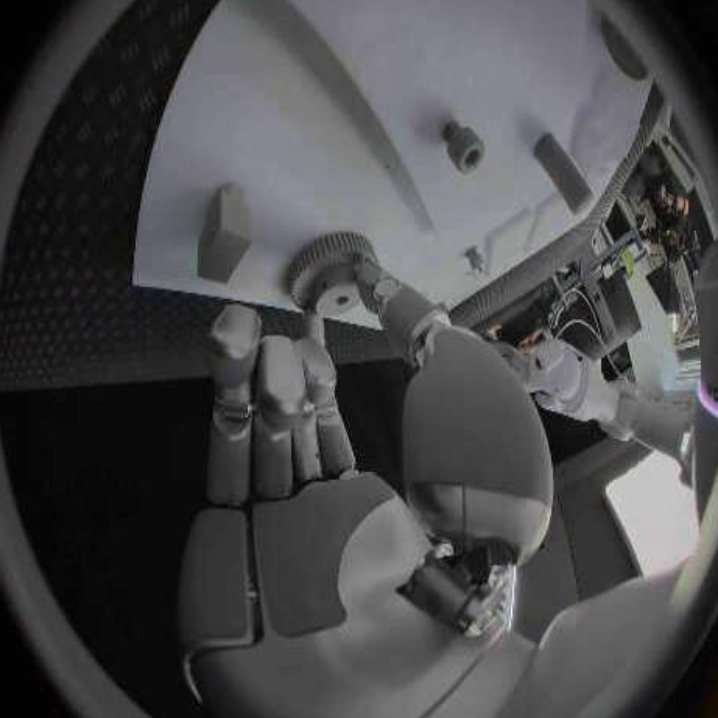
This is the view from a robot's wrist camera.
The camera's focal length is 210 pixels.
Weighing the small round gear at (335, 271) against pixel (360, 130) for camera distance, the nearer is pixel (360, 130).
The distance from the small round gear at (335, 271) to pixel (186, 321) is 11.1cm.
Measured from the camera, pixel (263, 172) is 6.2cm away.
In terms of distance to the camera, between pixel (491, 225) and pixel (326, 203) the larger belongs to pixel (491, 225).
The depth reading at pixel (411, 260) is 16.3cm.
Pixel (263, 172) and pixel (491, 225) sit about 18.1cm from each other.
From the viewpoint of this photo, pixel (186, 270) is 8.0cm away.
